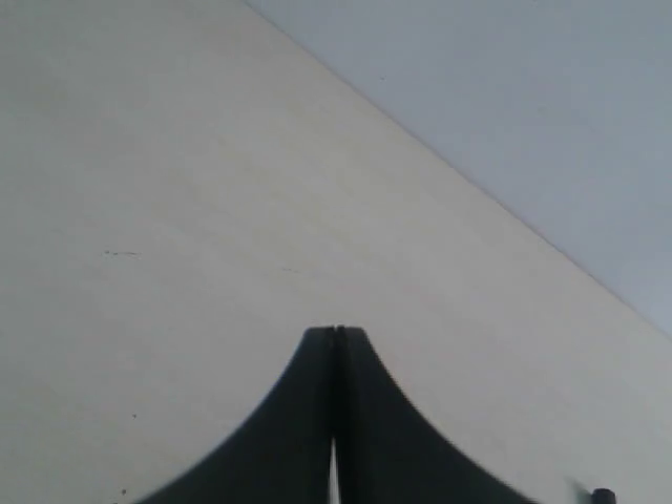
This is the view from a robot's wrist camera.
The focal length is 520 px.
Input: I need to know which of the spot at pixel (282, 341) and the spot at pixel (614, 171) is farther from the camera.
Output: the spot at pixel (614, 171)
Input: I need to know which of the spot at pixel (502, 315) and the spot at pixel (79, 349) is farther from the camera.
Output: the spot at pixel (502, 315)
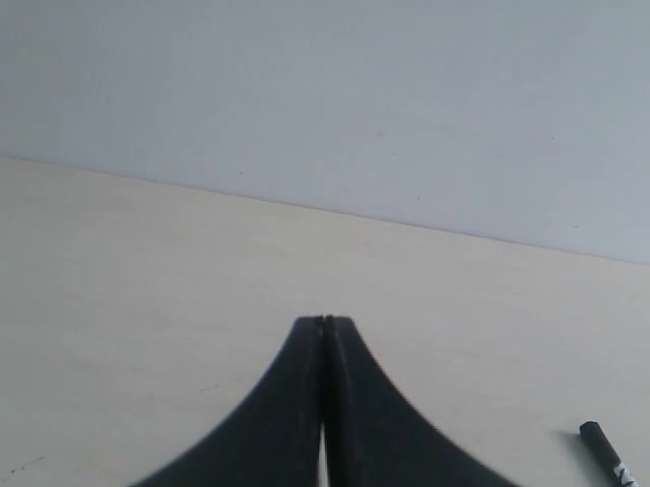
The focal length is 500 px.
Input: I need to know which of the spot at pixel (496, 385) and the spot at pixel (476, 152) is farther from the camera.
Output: the spot at pixel (476, 152)
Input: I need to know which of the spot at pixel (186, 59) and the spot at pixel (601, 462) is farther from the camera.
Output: the spot at pixel (186, 59)
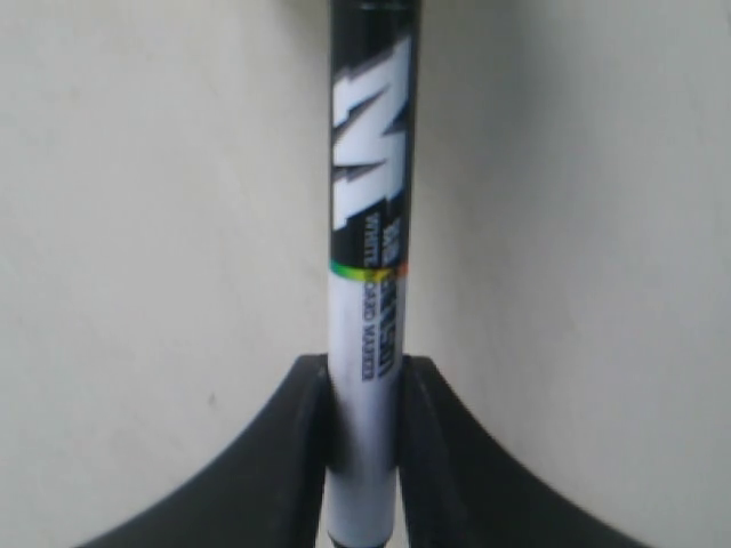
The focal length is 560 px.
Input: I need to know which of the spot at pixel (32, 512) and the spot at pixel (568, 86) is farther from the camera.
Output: the spot at pixel (32, 512)
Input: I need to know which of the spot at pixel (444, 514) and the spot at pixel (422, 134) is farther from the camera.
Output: the spot at pixel (422, 134)
